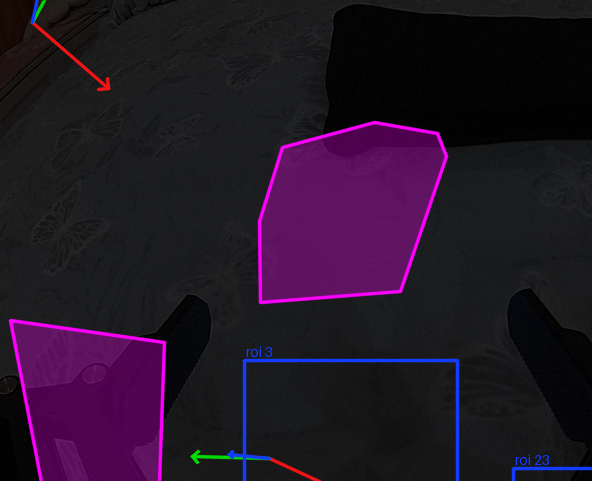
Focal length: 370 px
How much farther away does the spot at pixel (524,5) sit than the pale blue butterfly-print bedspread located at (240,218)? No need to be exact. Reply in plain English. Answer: Behind the pale blue butterfly-print bedspread located at (240,218), at a greater camera distance, sits the spot at pixel (524,5), by 16 cm.
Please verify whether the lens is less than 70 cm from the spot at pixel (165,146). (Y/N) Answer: Y.
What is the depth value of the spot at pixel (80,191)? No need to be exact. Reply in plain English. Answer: The distance between the camera and the spot at pixel (80,191) comes out to 34 cm.
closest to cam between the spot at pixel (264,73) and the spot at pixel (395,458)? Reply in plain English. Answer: Depth-wise, of the spot at pixel (264,73) and the spot at pixel (395,458), the nearer is the spot at pixel (395,458).
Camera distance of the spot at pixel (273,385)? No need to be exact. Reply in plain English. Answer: Along the camera's viewing axis, the spot at pixel (273,385) is 19 cm out.
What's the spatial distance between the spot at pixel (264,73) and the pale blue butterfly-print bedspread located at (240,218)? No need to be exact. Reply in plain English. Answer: Going straight from the spot at pixel (264,73) to the pale blue butterfly-print bedspread located at (240,218) covers 23 cm.
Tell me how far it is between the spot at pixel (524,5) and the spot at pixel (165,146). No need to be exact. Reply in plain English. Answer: Going straight from the spot at pixel (524,5) to the spot at pixel (165,146) covers 59 cm.
